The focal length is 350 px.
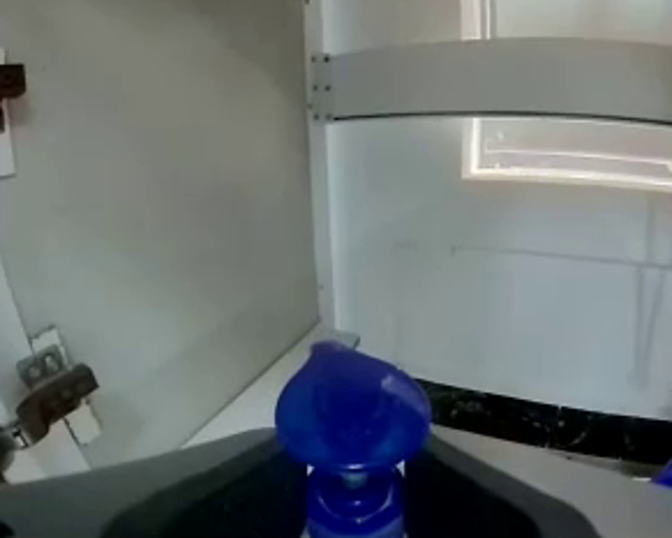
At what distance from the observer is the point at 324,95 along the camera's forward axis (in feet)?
1.465

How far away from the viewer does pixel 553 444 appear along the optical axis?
490mm

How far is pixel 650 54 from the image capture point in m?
0.252

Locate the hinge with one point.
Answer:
(10, 432)

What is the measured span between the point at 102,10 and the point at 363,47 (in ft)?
1.084

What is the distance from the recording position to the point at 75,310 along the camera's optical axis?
0.211 metres

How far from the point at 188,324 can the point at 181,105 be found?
192 mm

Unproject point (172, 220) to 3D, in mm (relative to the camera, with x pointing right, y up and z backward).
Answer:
(-138, 40, -279)

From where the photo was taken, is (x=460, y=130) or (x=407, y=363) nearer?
(x=460, y=130)

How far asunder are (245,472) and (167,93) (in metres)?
0.280

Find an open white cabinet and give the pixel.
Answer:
[158,160]

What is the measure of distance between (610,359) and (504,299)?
18.7 cm

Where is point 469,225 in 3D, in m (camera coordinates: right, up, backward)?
(0.182, 0.059, -0.453)

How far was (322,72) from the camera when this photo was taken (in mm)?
432

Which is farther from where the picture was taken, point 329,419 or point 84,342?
point 84,342

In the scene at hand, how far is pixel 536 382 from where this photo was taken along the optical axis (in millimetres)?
480

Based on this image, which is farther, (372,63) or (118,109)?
(372,63)

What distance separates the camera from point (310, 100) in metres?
0.436

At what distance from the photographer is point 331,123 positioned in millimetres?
470
